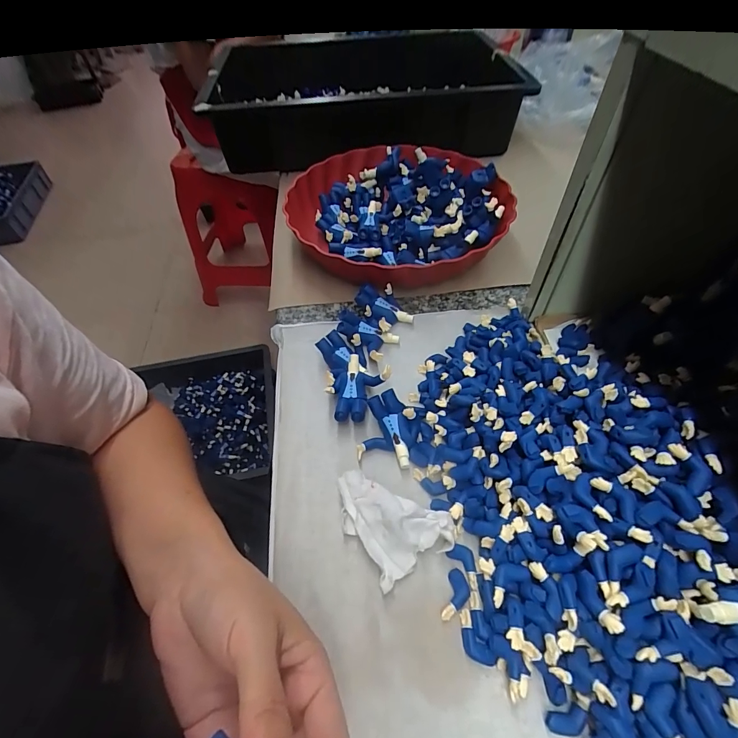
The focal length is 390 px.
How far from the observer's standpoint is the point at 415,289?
39.9 cm

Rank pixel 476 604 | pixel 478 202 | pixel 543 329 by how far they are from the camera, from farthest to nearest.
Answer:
1. pixel 478 202
2. pixel 543 329
3. pixel 476 604

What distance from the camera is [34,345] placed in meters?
0.211

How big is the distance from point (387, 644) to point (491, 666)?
58mm

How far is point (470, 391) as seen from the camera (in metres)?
0.290

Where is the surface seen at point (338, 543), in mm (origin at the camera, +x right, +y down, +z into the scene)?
(-20, 115, 253)

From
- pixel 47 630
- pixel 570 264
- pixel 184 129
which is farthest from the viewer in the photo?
pixel 184 129

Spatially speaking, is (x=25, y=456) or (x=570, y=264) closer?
(x=25, y=456)

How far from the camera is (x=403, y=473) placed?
0.282m

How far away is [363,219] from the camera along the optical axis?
416mm

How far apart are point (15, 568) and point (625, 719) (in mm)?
284

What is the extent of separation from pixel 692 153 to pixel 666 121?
4.3 cm

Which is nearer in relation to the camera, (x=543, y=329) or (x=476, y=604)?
(x=476, y=604)

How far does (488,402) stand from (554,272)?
12.0cm

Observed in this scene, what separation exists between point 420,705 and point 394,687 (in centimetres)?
1.6

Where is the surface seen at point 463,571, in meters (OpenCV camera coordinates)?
(0.058, 0.126, 0.239)

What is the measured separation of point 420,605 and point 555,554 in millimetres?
85

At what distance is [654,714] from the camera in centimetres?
17.8

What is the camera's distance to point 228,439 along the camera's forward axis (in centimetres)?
97.7

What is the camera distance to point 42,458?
19.8 cm

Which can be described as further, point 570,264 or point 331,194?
point 331,194

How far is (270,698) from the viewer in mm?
148

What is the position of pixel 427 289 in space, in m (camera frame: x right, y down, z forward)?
(0.060, -0.083, 0.401)
